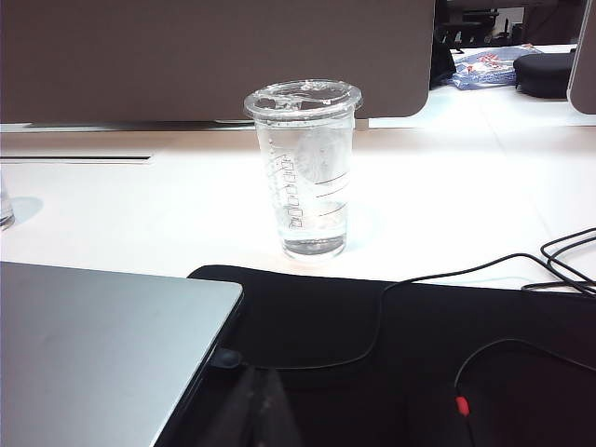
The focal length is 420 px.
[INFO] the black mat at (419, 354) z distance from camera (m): 0.276
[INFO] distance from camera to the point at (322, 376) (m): 0.266
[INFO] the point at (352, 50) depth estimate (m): 0.641
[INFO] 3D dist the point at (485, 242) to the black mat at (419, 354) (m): 0.167
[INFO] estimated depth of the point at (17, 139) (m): 0.803
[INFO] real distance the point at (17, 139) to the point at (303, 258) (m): 0.708
